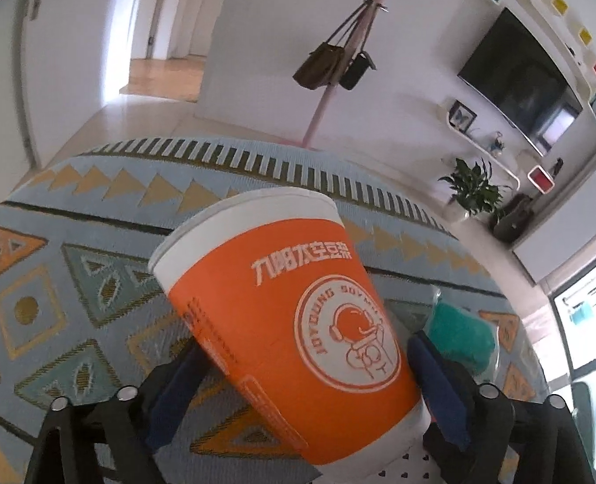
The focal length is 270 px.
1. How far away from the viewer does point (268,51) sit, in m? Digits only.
1.218
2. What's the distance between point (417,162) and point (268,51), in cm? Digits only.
122.8
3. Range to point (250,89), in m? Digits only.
1.406
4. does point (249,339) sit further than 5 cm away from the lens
yes
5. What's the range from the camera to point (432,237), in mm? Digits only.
226
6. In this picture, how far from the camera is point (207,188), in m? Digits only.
0.174
